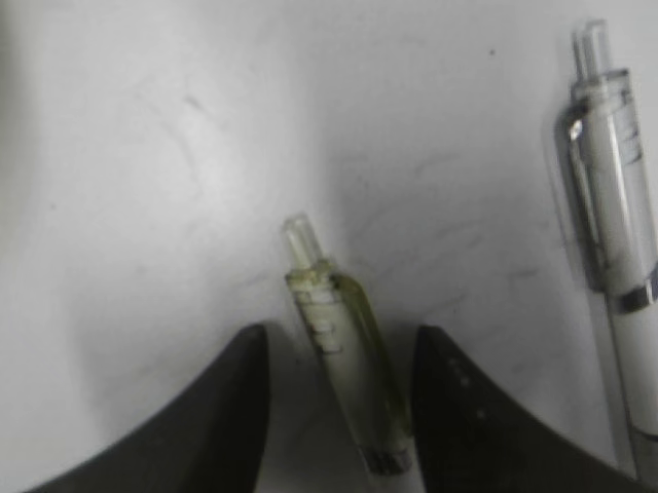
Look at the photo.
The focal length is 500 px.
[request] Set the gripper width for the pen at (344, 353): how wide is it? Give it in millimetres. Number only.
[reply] 15
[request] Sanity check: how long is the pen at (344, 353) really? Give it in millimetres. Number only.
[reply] 66
